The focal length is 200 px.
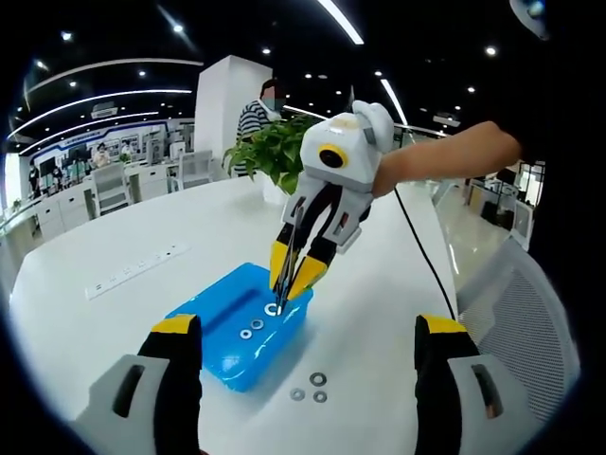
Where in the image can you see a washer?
(273, 308)

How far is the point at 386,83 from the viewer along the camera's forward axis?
3.276 m

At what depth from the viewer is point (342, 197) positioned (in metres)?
0.201

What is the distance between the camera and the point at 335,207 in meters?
0.204

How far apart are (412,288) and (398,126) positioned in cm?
623.0

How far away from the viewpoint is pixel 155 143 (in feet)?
7.479

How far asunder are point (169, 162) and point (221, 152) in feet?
2.863

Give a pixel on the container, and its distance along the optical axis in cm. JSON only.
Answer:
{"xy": [210, 326], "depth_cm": 23.3}

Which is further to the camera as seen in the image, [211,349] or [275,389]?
[211,349]

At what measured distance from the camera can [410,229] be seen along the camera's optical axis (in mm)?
619

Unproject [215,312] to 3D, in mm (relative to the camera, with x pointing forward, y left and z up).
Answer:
(249, 132, -122)

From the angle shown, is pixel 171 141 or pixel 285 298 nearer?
pixel 285 298

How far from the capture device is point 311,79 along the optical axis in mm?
3705

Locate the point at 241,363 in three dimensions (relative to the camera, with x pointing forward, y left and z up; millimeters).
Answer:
(192, 78, -163)

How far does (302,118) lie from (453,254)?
2.643 m

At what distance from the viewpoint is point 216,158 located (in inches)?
113.50

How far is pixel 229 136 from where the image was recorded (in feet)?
9.206

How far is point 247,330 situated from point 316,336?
0.095m

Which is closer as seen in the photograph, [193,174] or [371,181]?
[371,181]
